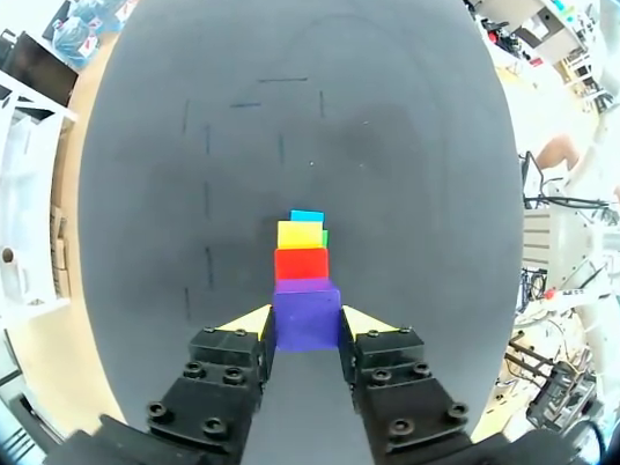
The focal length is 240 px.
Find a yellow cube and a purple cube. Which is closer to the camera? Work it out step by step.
Yellow cube: at (293, 234), depth ≈ 16.7 cm
Purple cube: at (307, 304), depth ≈ 11.2 cm
Comparison: 11.2 < 16.7
Closer to the camera: purple cube
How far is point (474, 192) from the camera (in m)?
0.27
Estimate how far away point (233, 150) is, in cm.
25.2
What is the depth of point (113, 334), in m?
0.23
